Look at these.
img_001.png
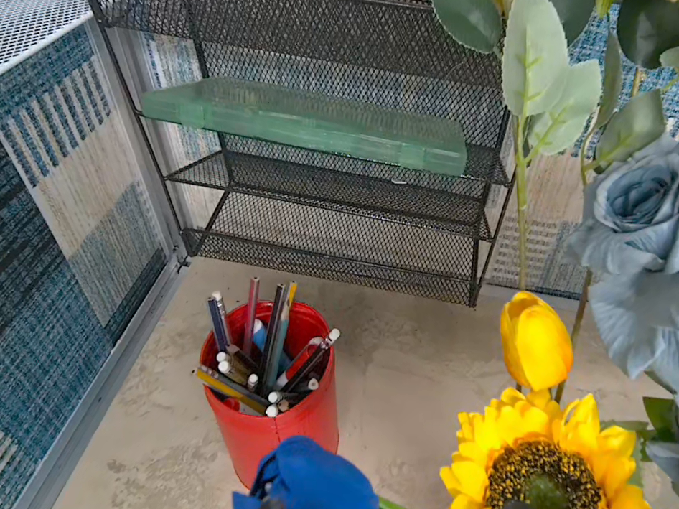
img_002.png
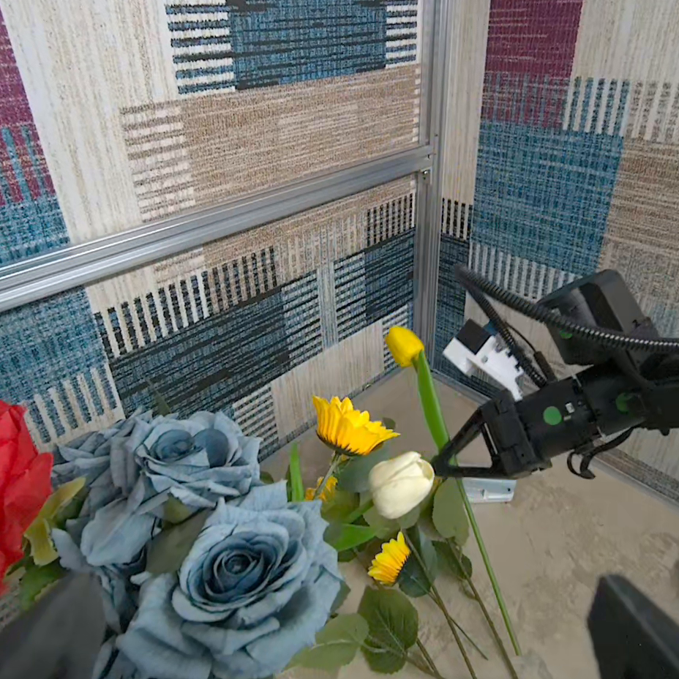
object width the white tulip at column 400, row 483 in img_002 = 4.4 cm
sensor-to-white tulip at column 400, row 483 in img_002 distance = 32.1 cm
